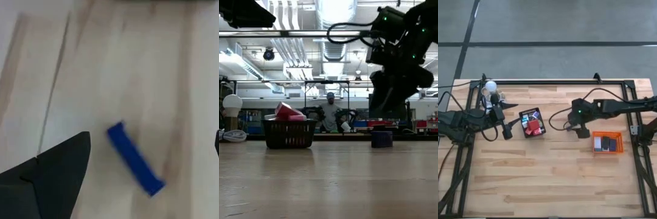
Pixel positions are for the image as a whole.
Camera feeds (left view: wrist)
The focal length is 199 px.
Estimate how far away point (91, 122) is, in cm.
18.9
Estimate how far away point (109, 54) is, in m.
0.20
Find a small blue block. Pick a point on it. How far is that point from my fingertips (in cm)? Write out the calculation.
Where the fingertips would meet: at (159, 143), depth ≈ 10.9 cm
Small blue block: at (135, 159), depth ≈ 17.3 cm
Ahead = object depth − fingertip depth = 17.3 − 10.9 = 6.4 cm
Right of the fingertips ≈ -1.4 cm
Down from the fingertips ≈ 2.5 cm
Distance = √(ahead² + right² + down²) = √(6.4² + (-1.4)² + 2.5²) = 7.0 cm
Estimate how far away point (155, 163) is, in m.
0.20
